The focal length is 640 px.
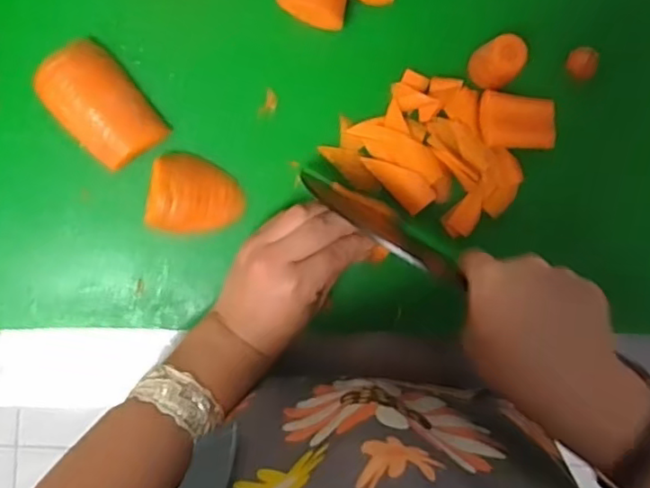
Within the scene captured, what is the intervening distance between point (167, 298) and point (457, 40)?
0.948 ft

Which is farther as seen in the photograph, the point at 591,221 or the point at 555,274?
the point at 591,221

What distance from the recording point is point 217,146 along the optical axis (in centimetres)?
46.2

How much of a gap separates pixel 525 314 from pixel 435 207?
0.147 m

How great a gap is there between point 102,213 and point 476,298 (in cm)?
27.1

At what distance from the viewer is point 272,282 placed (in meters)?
0.408

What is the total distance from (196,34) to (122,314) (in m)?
0.208

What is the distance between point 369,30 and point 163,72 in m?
0.153

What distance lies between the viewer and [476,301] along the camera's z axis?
359 mm

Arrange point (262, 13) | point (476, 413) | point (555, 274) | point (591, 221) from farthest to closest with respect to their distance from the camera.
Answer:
point (591, 221) > point (262, 13) > point (476, 413) > point (555, 274)

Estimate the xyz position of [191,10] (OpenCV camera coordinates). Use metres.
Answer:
(-0.095, -0.167, 0.450)

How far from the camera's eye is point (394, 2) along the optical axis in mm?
461

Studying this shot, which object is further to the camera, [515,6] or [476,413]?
[515,6]

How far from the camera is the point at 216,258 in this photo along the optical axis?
46.8 centimetres

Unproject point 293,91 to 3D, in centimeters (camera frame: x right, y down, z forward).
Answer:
(-2.3, -11.1, 45.8)

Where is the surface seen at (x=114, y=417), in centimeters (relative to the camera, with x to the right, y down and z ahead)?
(-12.1, 9.9, 37.6)

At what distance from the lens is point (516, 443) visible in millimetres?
363

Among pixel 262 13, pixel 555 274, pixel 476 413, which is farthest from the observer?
pixel 262 13

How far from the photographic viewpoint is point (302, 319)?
413mm

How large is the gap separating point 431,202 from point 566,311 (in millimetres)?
148

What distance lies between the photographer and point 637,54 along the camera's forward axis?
1.547 feet

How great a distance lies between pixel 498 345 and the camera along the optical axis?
346 millimetres

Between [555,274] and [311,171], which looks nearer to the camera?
[555,274]
